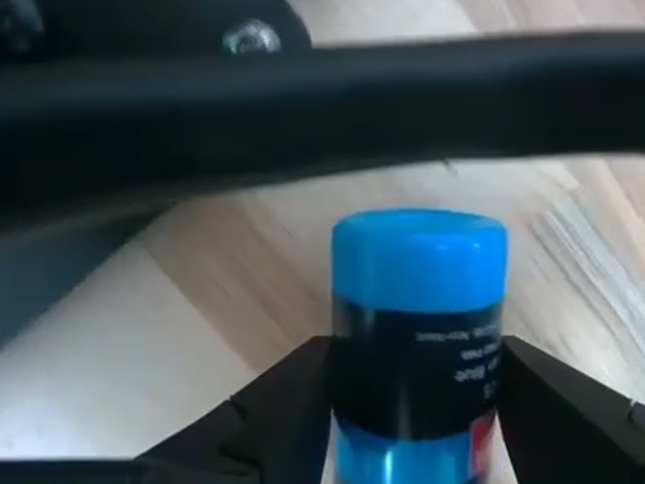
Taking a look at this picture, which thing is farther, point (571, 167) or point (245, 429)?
point (571, 167)

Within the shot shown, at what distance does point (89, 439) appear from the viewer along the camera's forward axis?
12.8 cm

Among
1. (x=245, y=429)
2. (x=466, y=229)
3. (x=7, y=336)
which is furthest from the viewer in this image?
(x=7, y=336)

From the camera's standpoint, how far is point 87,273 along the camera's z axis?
11.0 cm

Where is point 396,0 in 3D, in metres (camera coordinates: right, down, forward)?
(0.016, -0.050, 0.107)

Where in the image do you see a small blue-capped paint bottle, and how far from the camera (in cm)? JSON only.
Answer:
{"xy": [417, 353], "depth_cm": 8.5}

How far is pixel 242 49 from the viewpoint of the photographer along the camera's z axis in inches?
3.42

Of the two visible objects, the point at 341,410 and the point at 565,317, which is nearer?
the point at 341,410

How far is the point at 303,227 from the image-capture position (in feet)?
0.38

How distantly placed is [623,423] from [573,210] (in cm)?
6.0

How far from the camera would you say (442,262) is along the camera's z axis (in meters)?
0.08

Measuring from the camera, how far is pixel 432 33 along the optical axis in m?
0.11

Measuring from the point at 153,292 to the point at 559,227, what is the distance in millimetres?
94

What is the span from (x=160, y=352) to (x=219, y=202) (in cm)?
3.8

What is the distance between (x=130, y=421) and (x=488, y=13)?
0.407 feet

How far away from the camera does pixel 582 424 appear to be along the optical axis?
0.07 metres

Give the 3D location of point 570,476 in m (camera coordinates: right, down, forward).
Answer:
(0.037, 0.035, 0.070)

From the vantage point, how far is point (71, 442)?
12.8 cm
